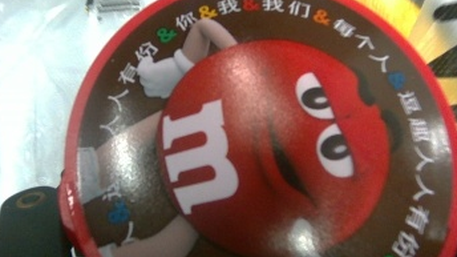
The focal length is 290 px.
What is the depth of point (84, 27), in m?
0.135
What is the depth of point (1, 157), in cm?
12.0
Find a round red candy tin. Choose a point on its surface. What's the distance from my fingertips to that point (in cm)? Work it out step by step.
Where the fingertips would meet: pixel (230, 136), depth ≈ 11.2 cm
Round red candy tin: pixel (263, 151), depth ≈ 4.2 cm
Forward = object depth − fingertip depth = 4.2 − 11.2 = -7.0 cm
Right of the fingertips ≈ -0.1 cm
Down from the fingertips ≈ -0.2 cm
Total distance = √(forward² + right² + down²) = √((-7.0)² + (-0.1)² + (-0.2)²) = 7.0 cm
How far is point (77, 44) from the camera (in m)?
0.133
